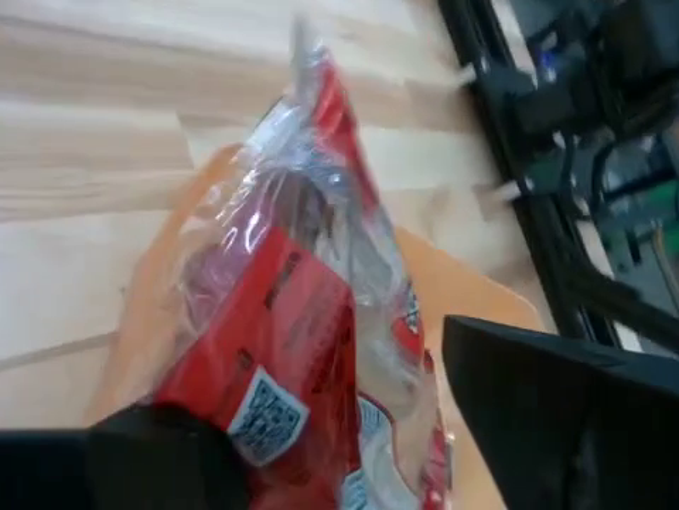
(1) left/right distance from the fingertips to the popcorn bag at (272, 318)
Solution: 0.7 in to the left
